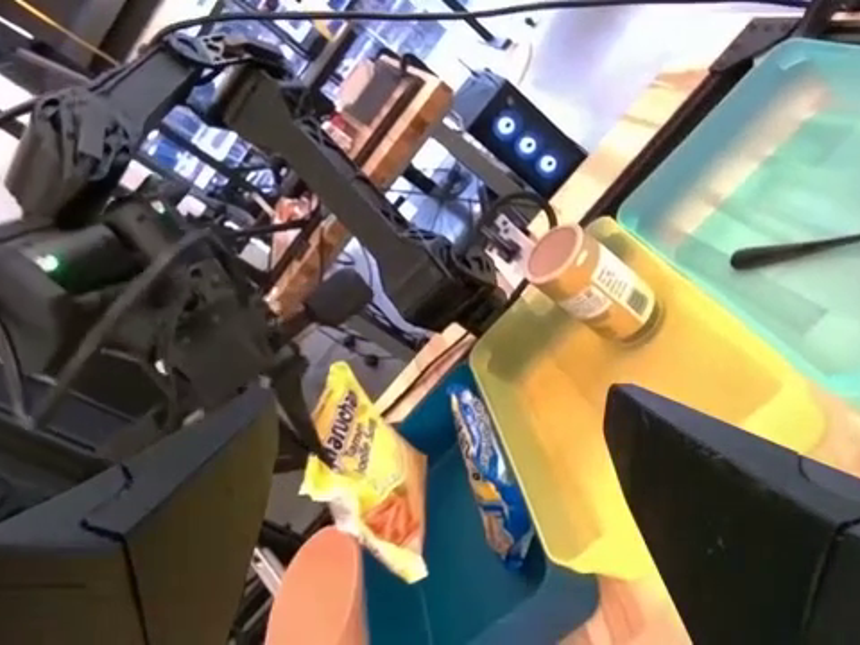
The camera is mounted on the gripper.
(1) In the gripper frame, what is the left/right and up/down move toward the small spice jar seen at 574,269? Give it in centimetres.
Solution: right by 12.3 centimetres, down by 6.7 centimetres
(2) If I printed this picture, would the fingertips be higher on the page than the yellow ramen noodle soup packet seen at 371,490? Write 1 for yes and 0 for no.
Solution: 1
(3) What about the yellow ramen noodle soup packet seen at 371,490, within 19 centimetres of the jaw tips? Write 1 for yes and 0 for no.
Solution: 0
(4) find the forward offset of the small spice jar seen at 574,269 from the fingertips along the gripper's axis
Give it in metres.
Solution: ~0.335 metres
